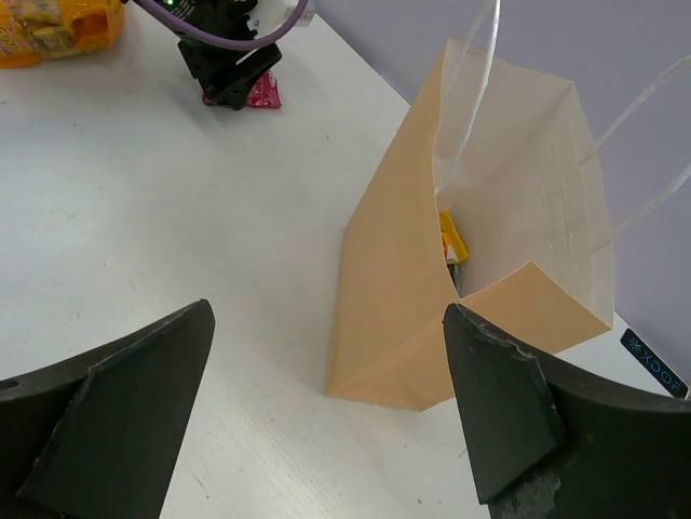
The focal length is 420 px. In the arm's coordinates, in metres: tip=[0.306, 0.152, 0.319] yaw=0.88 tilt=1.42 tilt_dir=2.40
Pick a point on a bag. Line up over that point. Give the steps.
Bag: at (507, 161)
Spot straight below the gripper: (248, 436)
Gap right in the image ≈ 0.195 m
Gap up in the image ≈ 0.224 m
Image right, in the arm's axes = (cos(yaw), sin(yaw)) = (cos(0.88), sin(0.88)) = (0.637, 0.771)
Image up, in the arm's axes = (-sin(yaw), cos(yaw)) = (-0.771, 0.637)
Move = gap right * image right + gap up * image up = 0.195 * (0.637, 0.771) + 0.224 * (-0.771, 0.637) = (-0.048, 0.293) m
Goal = tip + move = (0.306, 0.152) + (-0.048, 0.293) = (0.258, 0.445) m
Distance to move = sqrt((-0.048)^2 + 0.293^2) = 0.297 m
Lined up to begin with (within 0.02 m)? 0.297 >= 0.02, so no
